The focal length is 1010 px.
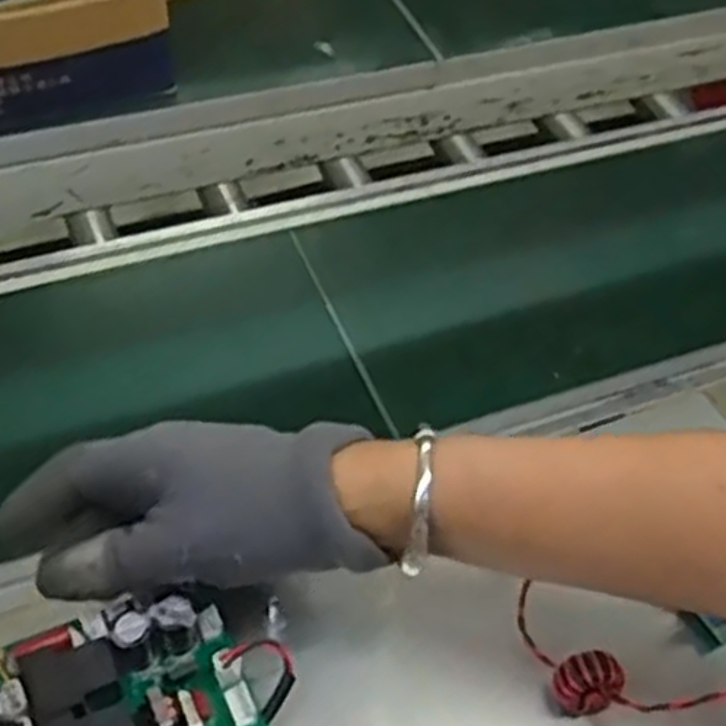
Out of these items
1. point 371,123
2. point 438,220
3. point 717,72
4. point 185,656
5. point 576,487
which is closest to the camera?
point 576,487

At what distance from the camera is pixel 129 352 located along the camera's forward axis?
103.8 centimetres

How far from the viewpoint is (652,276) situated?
1.31m

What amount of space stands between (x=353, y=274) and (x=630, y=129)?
0.44 meters

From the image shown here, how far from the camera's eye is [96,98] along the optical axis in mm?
537

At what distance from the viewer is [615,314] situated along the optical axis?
1.31m

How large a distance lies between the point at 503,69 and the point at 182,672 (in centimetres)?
40.8

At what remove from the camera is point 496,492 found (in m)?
0.36

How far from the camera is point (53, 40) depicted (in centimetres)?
50.5

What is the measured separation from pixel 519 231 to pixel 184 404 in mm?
517

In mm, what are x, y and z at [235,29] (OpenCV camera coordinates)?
(-76, -200, 606)

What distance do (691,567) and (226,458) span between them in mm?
176

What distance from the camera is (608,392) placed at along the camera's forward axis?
3.212 feet

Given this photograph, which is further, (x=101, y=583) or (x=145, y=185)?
(x=145, y=185)

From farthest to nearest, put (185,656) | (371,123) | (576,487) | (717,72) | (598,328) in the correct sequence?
(598,328) → (717,72) → (371,123) → (185,656) → (576,487)

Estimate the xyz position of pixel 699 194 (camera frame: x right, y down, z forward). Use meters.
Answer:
(0.432, -0.216, 1.277)

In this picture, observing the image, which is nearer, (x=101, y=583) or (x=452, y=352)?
(x=101, y=583)

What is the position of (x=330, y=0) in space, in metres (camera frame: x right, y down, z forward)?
(-0.020, -0.229, 0.636)

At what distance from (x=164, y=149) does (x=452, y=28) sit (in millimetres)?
200

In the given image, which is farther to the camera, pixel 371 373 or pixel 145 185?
pixel 371 373

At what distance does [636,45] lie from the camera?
0.64 metres

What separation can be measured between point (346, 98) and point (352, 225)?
527 mm

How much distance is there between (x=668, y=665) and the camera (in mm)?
463
